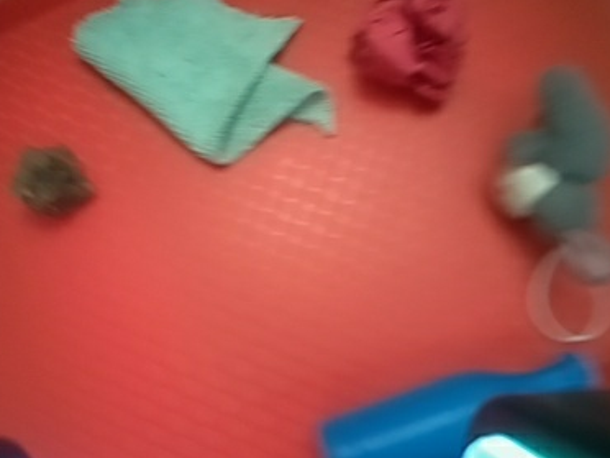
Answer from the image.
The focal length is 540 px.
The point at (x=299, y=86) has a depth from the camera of 24.4 centimeters.
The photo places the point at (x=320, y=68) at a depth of 25.5 centimeters.
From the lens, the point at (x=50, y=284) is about 23.7 centimeters away.
